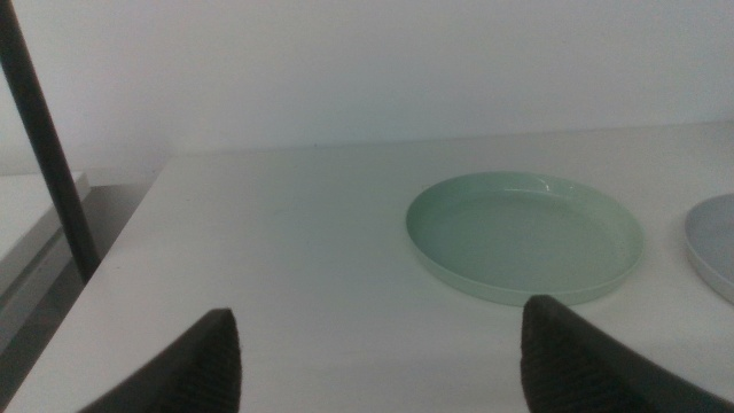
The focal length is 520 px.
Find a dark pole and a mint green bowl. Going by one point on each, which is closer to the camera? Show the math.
Dark pole: at (47, 137), depth: about 36.9 cm
Mint green bowl: at (526, 234), depth: about 43.6 cm
Comparison: 36.9 < 43.6
Closer to the camera: dark pole
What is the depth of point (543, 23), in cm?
56.9
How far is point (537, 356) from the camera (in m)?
0.108
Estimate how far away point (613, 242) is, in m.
0.417
